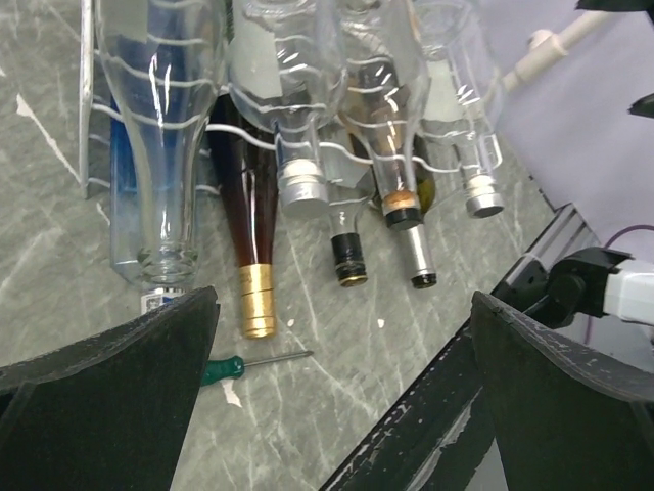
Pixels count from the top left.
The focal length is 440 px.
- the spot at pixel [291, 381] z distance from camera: 41.7cm.
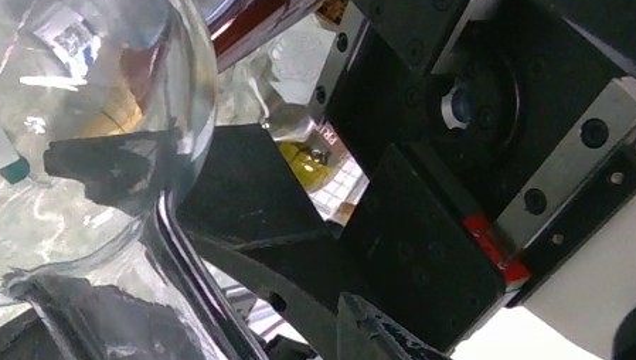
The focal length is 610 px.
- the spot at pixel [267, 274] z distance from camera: 17.6cm.
